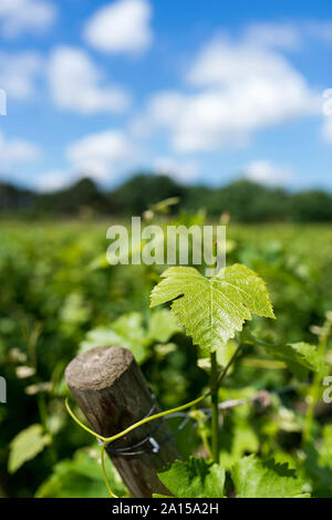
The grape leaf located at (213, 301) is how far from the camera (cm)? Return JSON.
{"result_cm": 53.4}

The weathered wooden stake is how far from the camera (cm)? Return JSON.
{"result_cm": 59.1}

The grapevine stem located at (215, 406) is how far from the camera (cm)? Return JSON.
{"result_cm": 60.4}

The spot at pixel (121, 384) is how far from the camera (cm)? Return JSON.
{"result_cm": 59.0}

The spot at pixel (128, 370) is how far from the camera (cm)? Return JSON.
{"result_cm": 59.8}

